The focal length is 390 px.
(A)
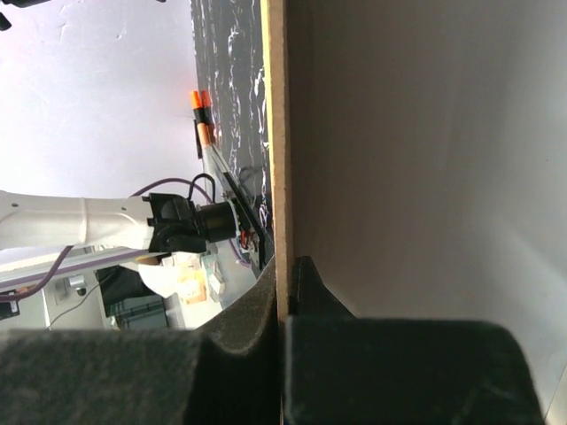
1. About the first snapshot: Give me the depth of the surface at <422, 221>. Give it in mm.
210 mm
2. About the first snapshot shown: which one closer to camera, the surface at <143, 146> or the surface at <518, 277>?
the surface at <518, 277>
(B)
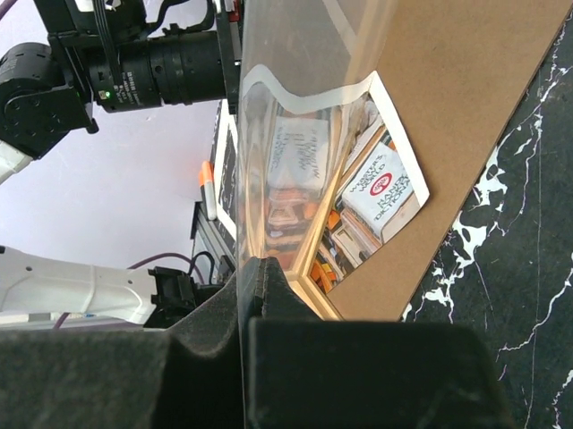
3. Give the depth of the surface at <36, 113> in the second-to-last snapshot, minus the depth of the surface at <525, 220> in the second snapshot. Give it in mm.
498 mm
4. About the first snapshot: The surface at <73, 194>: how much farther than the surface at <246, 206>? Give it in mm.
221 mm
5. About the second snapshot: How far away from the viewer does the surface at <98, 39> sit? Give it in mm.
283 mm
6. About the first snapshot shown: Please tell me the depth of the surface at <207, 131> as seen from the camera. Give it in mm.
755 mm
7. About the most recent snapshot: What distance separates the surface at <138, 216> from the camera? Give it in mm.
816 mm
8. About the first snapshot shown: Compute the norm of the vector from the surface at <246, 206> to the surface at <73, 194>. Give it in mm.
439 mm
